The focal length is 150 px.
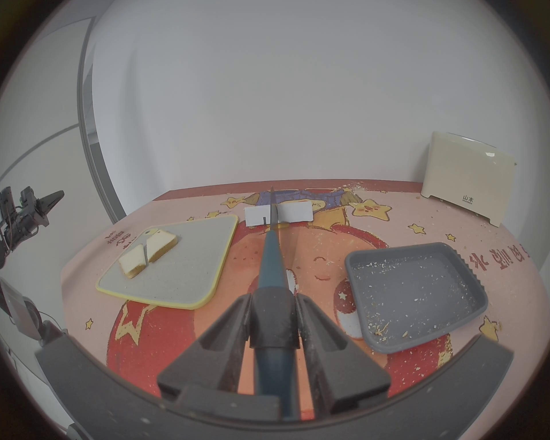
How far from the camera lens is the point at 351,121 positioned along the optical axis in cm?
33.2

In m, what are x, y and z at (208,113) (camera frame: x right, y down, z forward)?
(-0.230, -0.368, 0.420)

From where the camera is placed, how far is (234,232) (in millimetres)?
245

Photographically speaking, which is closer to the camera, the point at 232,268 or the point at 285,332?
the point at 285,332

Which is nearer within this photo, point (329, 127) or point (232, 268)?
point (232, 268)

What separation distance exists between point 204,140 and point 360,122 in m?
0.513

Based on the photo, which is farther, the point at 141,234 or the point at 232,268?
the point at 141,234

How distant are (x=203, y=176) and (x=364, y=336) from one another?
650 millimetres

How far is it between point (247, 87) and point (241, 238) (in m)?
0.445

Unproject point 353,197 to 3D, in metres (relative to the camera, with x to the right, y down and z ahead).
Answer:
(0.175, -0.051, 0.309)

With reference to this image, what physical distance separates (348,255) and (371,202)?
189 mm

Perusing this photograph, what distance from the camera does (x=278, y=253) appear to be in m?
0.116

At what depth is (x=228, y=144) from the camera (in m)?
0.464

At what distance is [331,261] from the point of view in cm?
16.7

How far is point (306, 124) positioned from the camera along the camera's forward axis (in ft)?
1.218

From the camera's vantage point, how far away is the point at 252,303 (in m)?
0.077

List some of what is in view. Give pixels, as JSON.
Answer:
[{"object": "grey tray", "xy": [414, 292]}]

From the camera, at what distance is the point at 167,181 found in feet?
2.083
